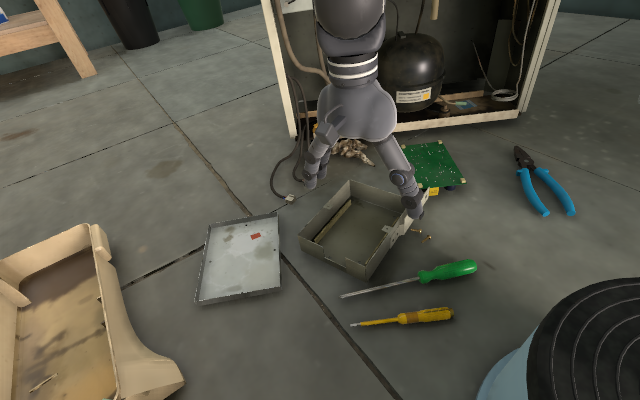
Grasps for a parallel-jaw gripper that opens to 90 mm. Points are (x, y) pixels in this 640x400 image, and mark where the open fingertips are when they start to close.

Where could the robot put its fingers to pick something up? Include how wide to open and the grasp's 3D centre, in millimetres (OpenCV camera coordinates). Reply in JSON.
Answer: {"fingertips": [[398, 310], [405, 333]], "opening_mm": 33, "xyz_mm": [112, 167, 444]}

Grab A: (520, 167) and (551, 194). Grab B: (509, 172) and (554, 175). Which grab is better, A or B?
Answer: B

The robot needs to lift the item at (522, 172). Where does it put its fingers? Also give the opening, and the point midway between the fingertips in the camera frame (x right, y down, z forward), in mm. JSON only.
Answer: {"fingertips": [[511, 182], [558, 180]], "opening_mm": 82, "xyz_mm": [406, -34, 613]}

